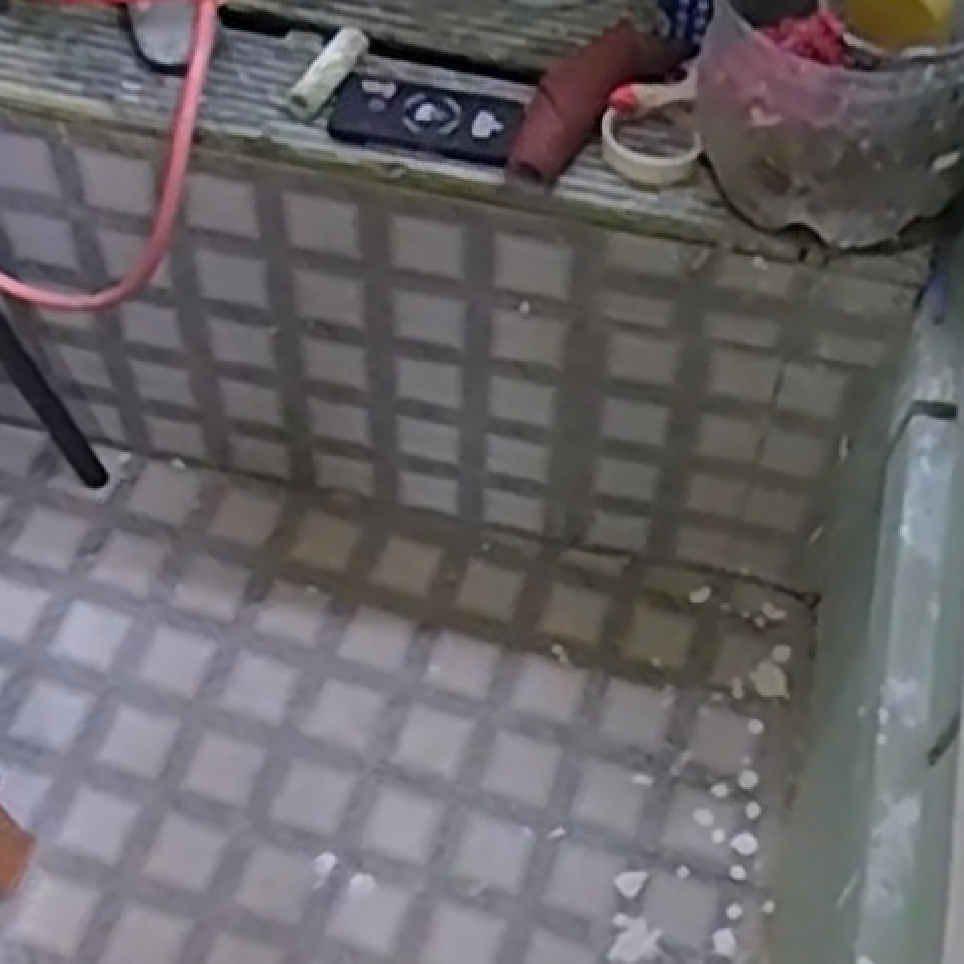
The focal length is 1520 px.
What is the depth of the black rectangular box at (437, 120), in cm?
134.5
